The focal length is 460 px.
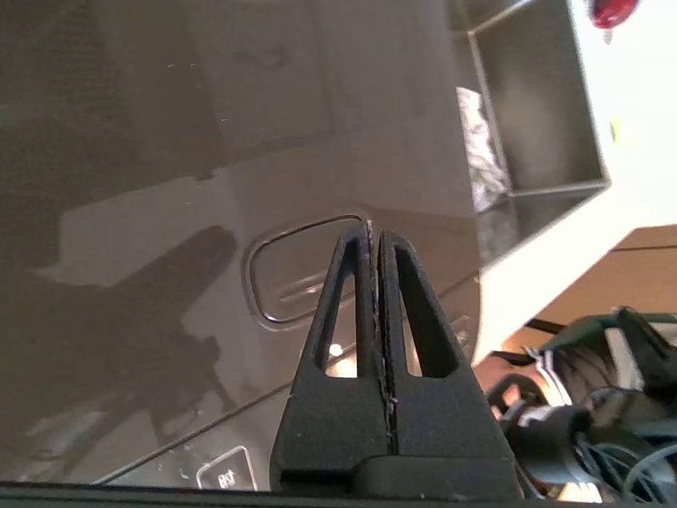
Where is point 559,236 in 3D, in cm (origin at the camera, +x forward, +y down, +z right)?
(74.6, -2.9, 35.6)

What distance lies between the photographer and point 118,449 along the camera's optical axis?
0.147 meters

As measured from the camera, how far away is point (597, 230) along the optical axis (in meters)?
0.767

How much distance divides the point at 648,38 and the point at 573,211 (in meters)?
0.418

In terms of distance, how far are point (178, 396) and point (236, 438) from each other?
27 millimetres

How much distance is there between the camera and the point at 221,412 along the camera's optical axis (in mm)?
165

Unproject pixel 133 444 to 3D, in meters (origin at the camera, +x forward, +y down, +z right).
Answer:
(0.149, 0.064, -0.068)

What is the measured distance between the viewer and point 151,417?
0.153 meters

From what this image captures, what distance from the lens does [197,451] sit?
0.157m

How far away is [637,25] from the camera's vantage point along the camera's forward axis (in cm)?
90.3

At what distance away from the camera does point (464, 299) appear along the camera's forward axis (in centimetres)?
25.2

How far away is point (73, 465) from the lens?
0.464ft

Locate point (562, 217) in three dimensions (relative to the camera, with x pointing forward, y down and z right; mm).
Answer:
(766, -60, 370)

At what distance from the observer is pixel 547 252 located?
2.351ft
